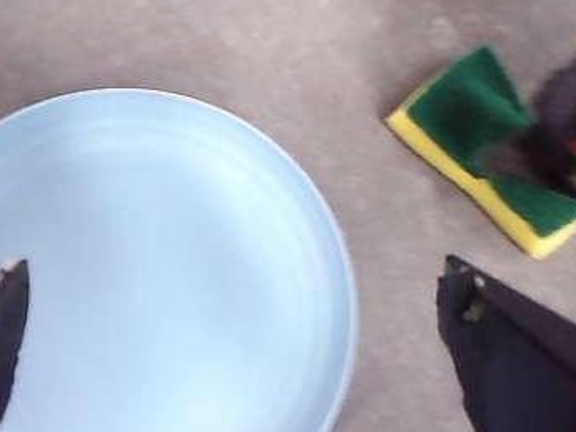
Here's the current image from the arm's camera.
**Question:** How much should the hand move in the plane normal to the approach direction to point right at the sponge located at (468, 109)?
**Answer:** 119 mm to the right / 56 mm down

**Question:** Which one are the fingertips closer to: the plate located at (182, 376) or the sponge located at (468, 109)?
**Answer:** the plate

